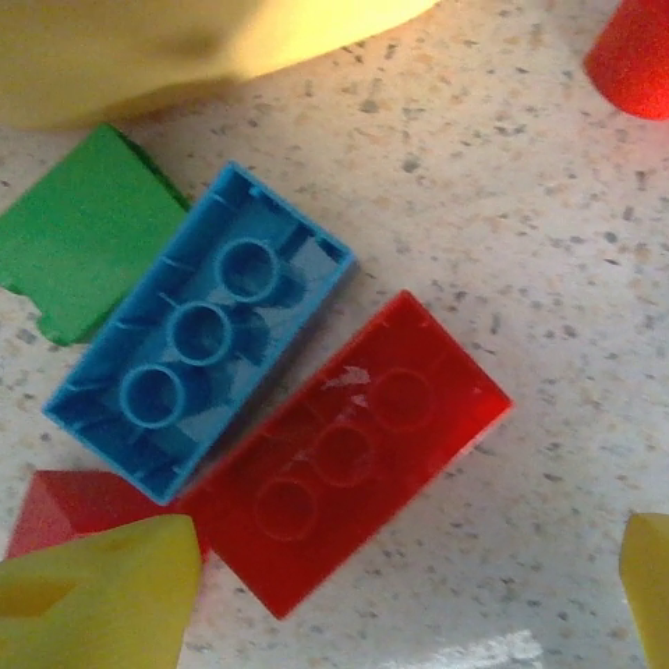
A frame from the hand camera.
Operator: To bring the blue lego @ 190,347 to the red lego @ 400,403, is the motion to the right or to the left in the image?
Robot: right
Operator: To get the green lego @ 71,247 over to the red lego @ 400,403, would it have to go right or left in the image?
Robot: right
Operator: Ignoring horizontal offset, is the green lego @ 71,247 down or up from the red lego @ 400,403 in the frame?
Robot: up
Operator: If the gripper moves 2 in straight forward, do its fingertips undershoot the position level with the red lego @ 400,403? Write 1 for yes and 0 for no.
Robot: 0
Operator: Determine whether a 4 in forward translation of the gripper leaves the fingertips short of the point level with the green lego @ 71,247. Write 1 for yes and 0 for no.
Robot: 0
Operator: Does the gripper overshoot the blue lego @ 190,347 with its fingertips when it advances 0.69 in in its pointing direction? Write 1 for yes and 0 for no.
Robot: 0
